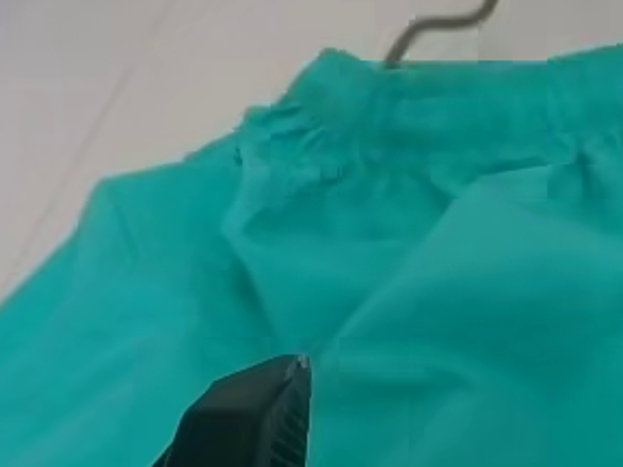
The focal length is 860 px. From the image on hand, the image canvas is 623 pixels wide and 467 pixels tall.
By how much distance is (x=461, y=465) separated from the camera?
177mm

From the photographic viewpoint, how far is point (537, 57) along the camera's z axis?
31.9 cm

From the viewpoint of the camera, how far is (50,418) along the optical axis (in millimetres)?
243

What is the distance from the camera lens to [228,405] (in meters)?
0.08

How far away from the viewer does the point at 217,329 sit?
0.25 m

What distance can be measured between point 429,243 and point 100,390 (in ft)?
0.33

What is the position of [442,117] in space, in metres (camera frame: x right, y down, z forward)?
(0.042, -0.036, 0.269)

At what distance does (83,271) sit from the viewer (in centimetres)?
28.0

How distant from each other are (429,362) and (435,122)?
0.323 feet

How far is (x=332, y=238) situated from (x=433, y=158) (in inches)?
1.65

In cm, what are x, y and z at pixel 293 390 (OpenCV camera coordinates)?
(-0.2, 1.7, 9.0)

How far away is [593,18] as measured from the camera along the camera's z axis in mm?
331

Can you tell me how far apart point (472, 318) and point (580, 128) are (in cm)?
8.8

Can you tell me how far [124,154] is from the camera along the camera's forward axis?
1.215ft

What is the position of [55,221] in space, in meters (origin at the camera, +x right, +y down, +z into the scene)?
(-0.099, -0.004, 0.349)

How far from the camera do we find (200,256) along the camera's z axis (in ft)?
0.88
